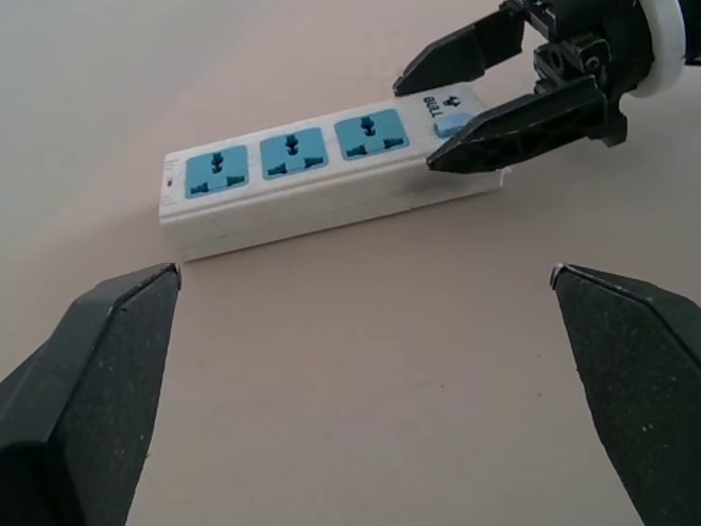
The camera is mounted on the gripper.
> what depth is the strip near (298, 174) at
0.285m
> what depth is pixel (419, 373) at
0.241m
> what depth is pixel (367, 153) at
0.285m
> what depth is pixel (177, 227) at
0.284m
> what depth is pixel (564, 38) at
0.260m
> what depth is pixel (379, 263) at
0.279m
